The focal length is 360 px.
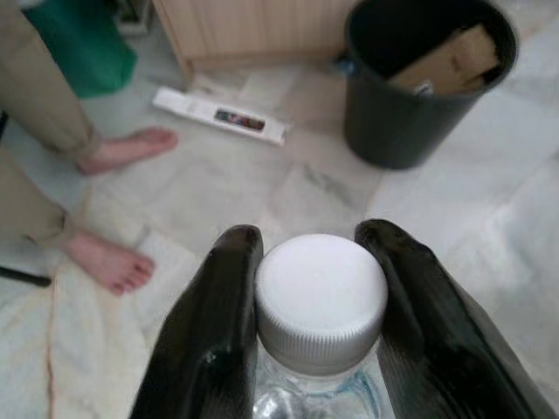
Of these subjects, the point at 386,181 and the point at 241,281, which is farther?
the point at 386,181

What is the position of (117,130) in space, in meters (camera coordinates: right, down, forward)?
(-0.436, -0.196, 0.939)

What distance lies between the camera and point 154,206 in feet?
2.747

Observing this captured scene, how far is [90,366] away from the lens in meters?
0.677

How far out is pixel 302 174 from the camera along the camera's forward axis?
852mm

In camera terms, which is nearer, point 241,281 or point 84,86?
point 241,281

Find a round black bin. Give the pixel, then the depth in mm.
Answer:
(425,78), 774 mm

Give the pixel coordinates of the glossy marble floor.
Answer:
(262, 182)

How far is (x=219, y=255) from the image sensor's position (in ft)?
0.251

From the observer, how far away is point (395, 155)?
2.626ft

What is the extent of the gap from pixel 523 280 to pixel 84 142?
97.6 centimetres

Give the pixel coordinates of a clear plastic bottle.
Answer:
(319,385)

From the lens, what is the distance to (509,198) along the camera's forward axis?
0.805m

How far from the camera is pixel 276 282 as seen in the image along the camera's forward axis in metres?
0.078

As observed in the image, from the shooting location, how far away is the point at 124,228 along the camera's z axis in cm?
81.7

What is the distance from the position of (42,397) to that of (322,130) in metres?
0.812

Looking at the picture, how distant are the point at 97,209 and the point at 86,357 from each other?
332 mm

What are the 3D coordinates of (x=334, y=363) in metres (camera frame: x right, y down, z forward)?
(0.010, 0.032, 0.072)

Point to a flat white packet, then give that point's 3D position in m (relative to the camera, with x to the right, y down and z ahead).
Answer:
(219, 114), at (-0.163, -0.233, 0.922)

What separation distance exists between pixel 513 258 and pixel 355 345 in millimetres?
811

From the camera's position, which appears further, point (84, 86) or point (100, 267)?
point (84, 86)

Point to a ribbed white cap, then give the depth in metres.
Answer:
(320,292), 0.075 metres
